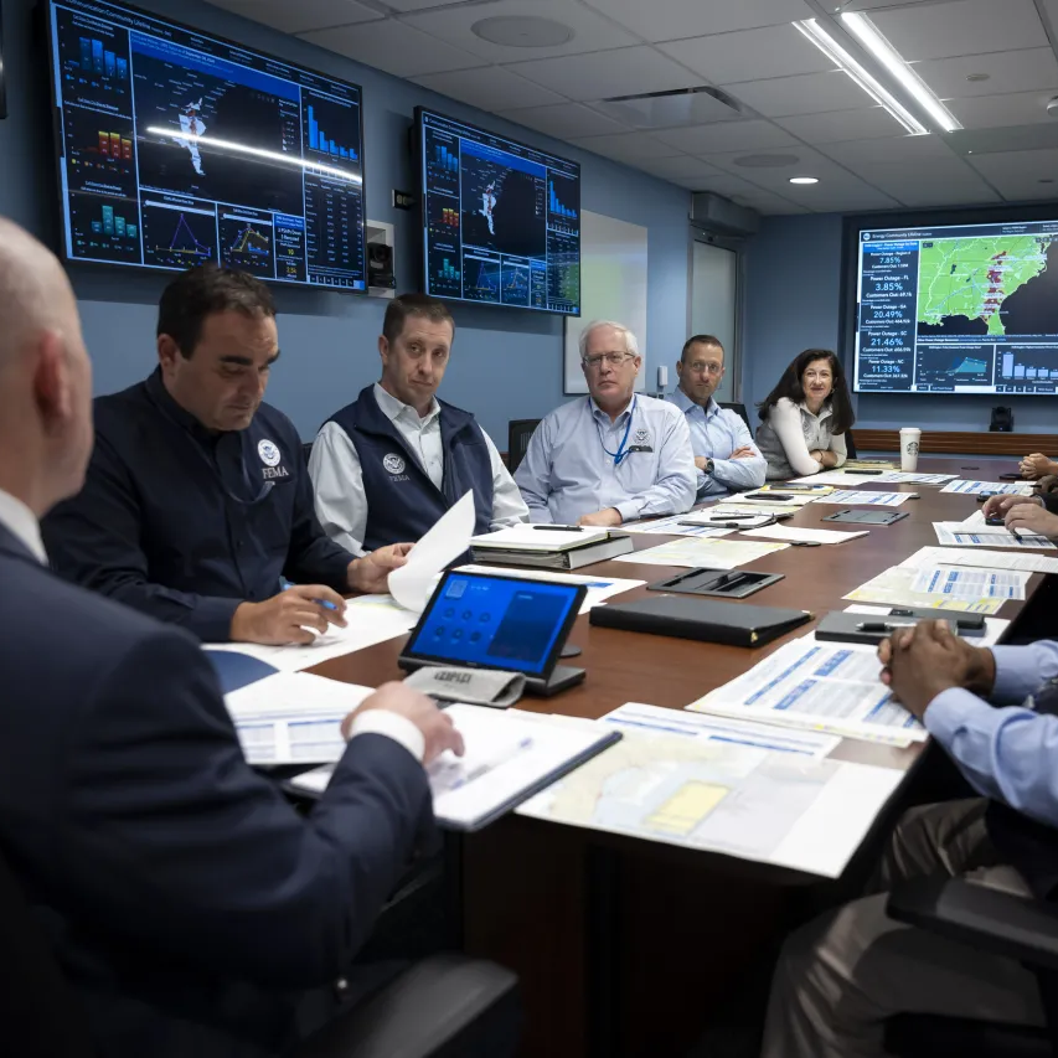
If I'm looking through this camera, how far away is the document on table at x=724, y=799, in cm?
138.2cm.

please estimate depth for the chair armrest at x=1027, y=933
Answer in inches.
50.4in.

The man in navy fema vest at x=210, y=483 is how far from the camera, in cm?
223.3cm.

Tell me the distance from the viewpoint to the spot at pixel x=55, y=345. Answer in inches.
44.2in.

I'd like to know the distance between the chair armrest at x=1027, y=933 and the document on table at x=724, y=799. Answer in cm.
32.1cm.

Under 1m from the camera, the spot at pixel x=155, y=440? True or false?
False.

